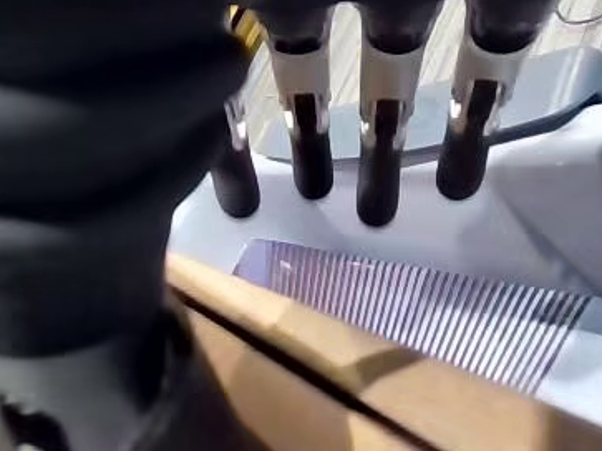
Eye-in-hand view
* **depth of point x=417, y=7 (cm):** 9
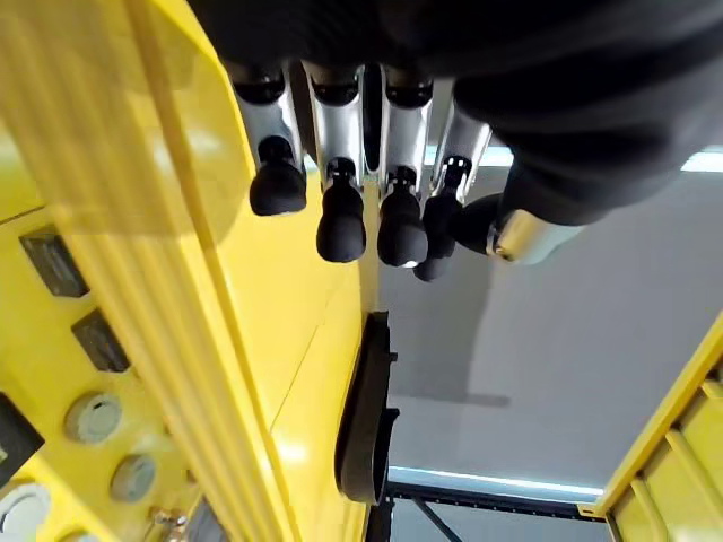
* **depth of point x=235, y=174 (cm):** 15
